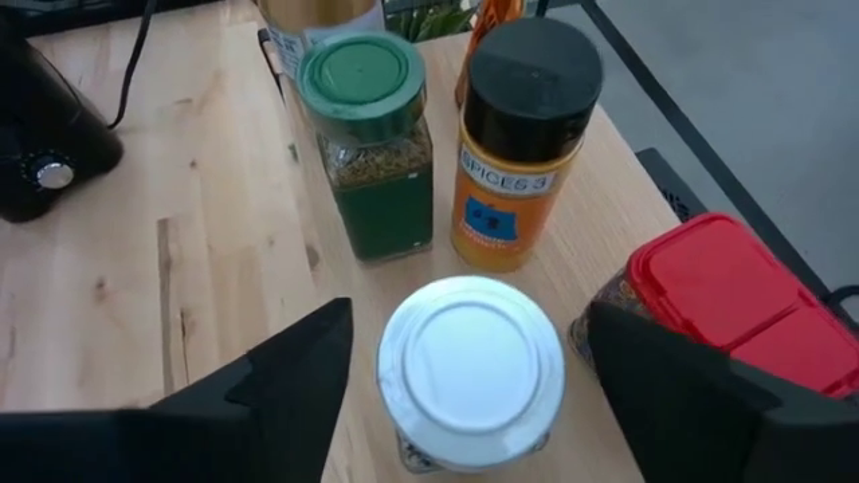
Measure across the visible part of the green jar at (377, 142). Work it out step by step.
Physical span: about 4.0 cm
Opposite edges: (322, 158), (427, 128)
Span in the image = sqrt((427 - 322)^2 + (158 - 128)^2) = 109 px
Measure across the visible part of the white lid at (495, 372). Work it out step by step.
Physical span: about 4.3 cm
Opposite edges: (377, 372), (563, 372)
Span in the image = 563 - 377 = 186 px
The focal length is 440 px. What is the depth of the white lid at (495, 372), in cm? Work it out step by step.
Distance from the camera = focal length * physical span / span in the image = 440 * 4.3 / 186 = 10.2 cm
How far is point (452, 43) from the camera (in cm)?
31.2
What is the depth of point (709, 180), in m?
1.384
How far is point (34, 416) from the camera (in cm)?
3.5
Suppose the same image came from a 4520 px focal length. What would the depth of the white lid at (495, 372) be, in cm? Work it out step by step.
Distance from the camera = focal length * physical span / span in the image = 4520 * 4.3 / 186 = 104.5 cm
